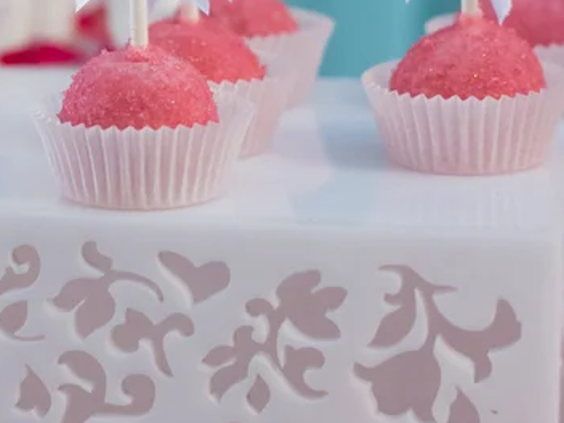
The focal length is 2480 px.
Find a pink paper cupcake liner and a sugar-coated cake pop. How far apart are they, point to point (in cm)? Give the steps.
Pink paper cupcake liner: pixel (145, 159), depth ≈ 54.9 cm
Sugar-coated cake pop: pixel (138, 92), depth ≈ 55.3 cm
Difference in the image plane ≈ 1.5 cm
Depth difference = 55.3 − 54.9 = 0.4 cm
Total distance = √(difference in the image plane² + depth difference²) = √(1.5² + 0.4²) = 1.6 cm
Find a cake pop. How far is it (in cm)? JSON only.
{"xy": [141, 82], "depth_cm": 55.4}
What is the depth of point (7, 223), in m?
0.55
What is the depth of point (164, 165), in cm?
55.0
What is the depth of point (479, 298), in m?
0.53
